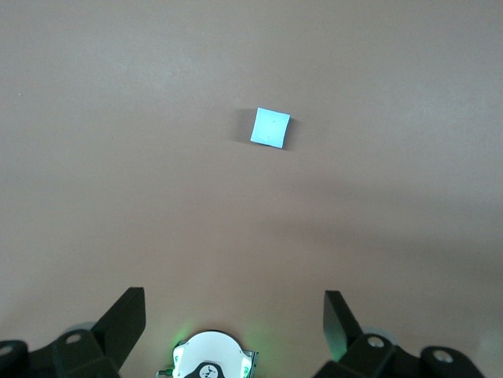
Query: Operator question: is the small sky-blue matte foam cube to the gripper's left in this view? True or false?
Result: false
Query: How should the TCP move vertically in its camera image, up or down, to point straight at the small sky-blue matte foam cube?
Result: up
